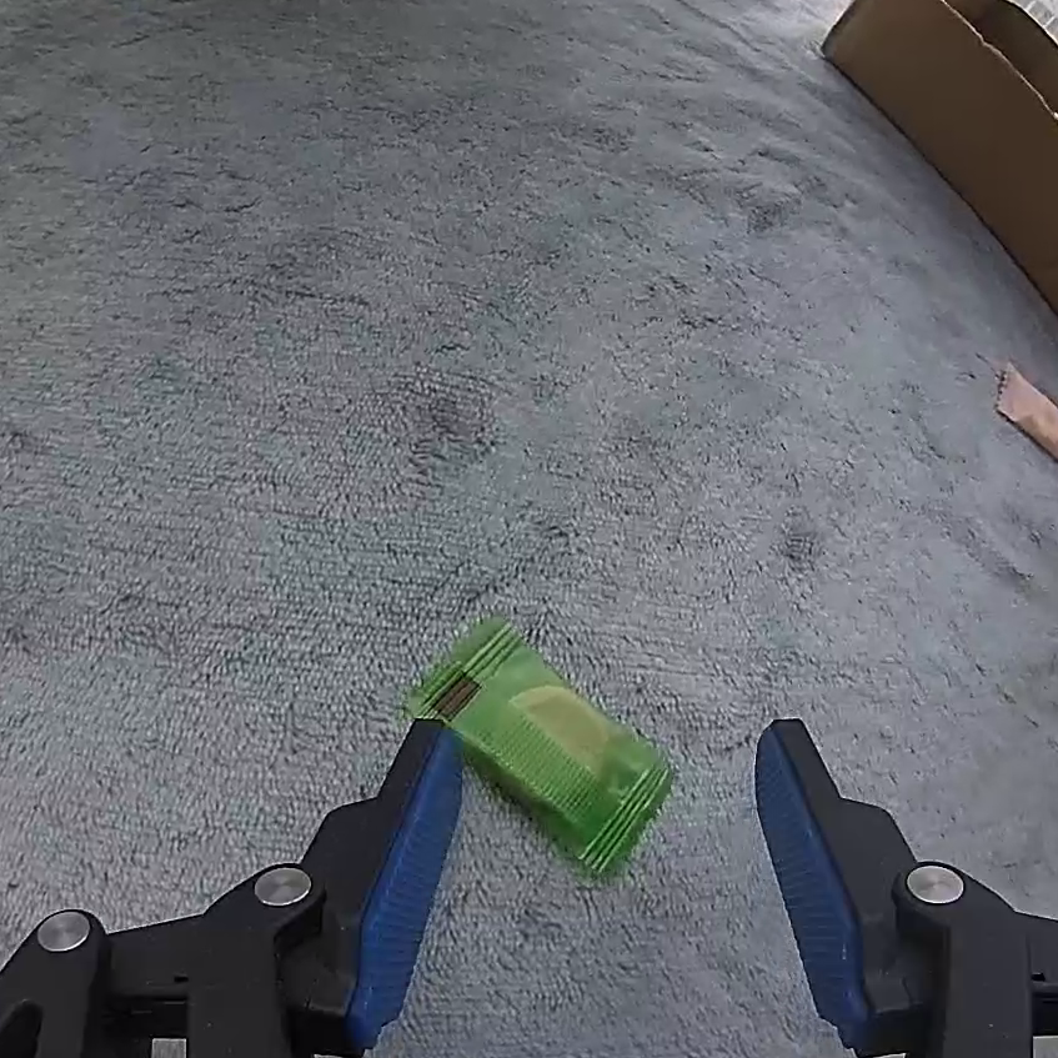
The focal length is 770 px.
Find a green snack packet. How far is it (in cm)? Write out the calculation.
Position in the image: (585, 772)
Edges: (447, 654), (643, 829)
Apparent size = √((643 − 447)² + (829 − 654)²) = 263 px
Actual size ≈ 4.7 cm
Distance = focal length × actual size ÷ apparent size = 770 × 4.7 ÷ 263 = 13.8 cm
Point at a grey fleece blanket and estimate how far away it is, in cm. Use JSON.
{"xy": [99, 384], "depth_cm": 12.2}
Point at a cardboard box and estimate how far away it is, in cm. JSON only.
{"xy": [959, 68], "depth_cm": 25.2}
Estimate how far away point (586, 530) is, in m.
0.152
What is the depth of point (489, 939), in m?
0.114
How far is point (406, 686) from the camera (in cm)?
12.7
